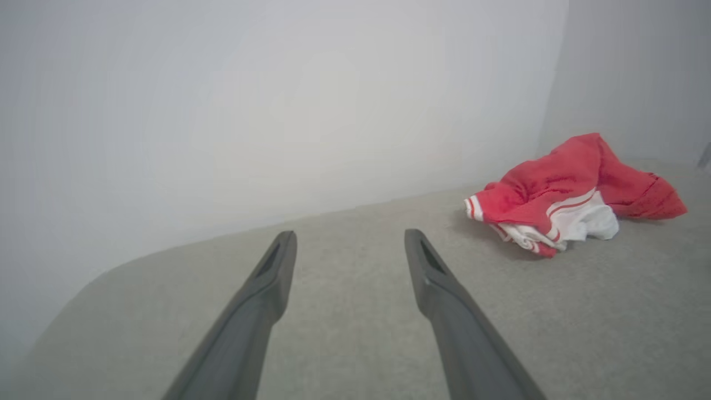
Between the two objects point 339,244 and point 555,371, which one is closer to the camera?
point 555,371

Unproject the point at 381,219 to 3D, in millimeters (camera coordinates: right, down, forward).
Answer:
(35, 35, 345)

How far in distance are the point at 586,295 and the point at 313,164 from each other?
0.456m

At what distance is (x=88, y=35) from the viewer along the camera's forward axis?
36.5cm

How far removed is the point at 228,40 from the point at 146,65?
0.426 ft

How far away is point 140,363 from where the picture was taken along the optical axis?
0.217 meters

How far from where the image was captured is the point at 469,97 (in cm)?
59.8

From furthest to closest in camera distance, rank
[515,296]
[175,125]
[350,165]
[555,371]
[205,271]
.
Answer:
1. [350,165]
2. [175,125]
3. [205,271]
4. [515,296]
5. [555,371]

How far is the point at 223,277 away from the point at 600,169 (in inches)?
18.00

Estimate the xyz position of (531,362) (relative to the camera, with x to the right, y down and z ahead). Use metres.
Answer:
(0.124, 0.120, 0.183)

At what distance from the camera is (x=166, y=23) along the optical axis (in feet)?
1.284

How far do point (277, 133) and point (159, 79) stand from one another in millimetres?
199

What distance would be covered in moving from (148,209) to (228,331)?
0.548 metres

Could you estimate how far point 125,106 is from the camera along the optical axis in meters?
0.415

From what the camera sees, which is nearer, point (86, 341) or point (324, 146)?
point (86, 341)

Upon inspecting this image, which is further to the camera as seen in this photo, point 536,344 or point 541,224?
point 541,224

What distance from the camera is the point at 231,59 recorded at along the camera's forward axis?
436 millimetres

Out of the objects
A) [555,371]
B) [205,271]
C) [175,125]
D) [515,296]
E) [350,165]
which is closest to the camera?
[555,371]

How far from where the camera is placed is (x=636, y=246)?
0.251m

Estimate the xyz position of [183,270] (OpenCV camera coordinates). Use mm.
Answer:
(-201, 92, 314)

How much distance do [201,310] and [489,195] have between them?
1.055 feet

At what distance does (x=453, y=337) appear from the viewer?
64mm

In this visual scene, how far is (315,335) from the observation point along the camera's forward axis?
0.720 ft
